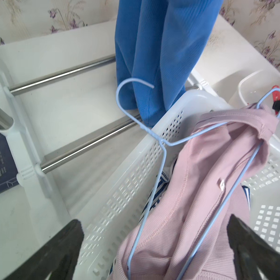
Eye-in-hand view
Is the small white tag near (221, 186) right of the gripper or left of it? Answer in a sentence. To reach the small white tag near (221, 186), the hand has to go right.
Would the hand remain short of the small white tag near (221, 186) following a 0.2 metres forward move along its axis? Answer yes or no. No
